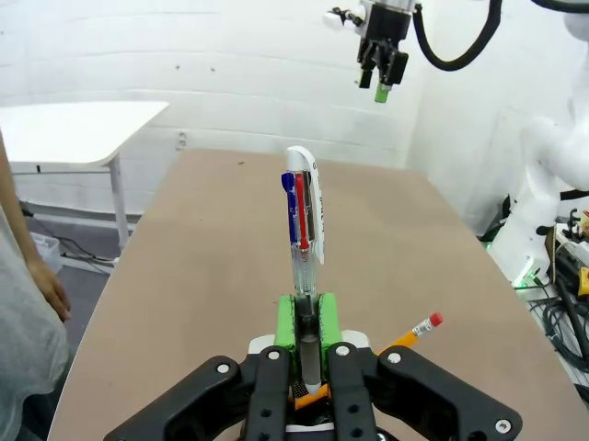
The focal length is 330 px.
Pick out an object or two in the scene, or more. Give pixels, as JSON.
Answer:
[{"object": "pen", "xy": [304, 220]}]

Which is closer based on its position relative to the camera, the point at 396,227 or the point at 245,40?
the point at 396,227

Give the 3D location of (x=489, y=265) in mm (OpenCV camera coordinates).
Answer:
(334, 70, 502)

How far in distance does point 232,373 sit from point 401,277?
393mm

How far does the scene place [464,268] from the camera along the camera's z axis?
19.14 inches

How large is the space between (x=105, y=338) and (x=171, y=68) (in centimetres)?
149.8

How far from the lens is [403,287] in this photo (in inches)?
16.99

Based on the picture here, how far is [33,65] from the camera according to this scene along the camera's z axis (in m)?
1.279

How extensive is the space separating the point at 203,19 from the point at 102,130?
87.9cm

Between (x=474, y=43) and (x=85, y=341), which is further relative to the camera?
(x=474, y=43)

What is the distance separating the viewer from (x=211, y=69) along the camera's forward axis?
4.774ft

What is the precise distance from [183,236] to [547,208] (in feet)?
2.363

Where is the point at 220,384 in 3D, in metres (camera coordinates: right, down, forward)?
(-0.022, 0.048, 0.090)

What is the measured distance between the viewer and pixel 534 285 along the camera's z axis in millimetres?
644

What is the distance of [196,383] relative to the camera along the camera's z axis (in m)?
0.089

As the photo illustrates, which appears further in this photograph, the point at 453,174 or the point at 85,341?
the point at 453,174

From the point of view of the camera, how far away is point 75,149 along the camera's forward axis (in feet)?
2.174

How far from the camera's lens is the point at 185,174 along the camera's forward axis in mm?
615
